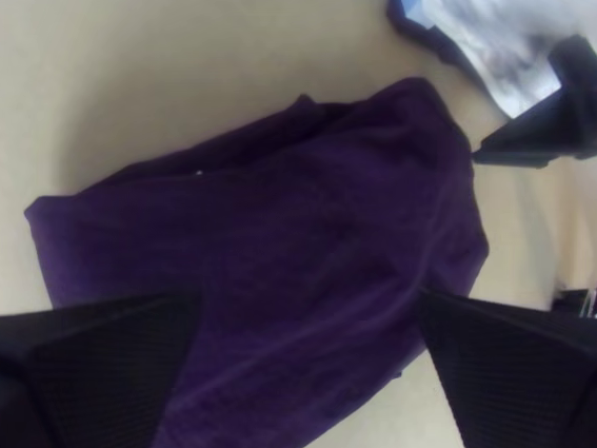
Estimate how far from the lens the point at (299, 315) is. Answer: 6.7 in
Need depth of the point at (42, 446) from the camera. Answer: 1.5 in
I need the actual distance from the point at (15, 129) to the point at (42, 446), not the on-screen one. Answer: 8.1 in
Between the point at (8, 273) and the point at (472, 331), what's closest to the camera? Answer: the point at (472, 331)
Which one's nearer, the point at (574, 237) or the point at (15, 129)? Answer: the point at (15, 129)
